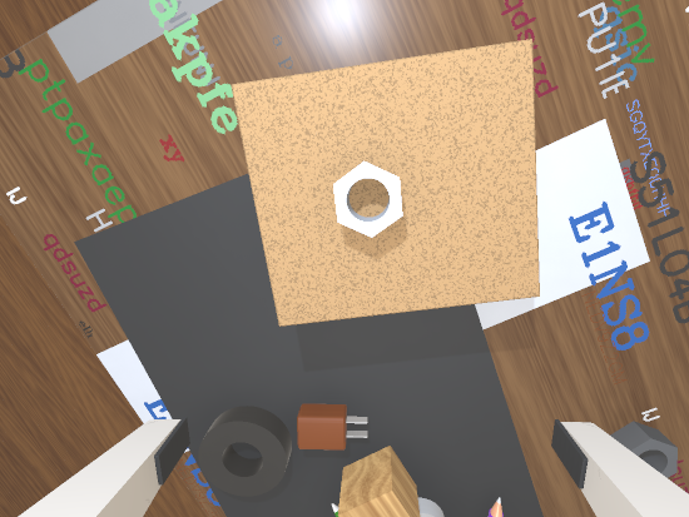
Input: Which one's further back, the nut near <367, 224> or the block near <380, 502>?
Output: The block.
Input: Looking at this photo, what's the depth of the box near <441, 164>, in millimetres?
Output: 192 millimetres.
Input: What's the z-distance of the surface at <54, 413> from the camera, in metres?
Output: 1.326 metres.
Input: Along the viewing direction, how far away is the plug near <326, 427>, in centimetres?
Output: 28.6 centimetres.
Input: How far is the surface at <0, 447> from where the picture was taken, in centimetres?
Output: 137.7 centimetres.
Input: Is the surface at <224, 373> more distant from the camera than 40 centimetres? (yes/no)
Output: No.
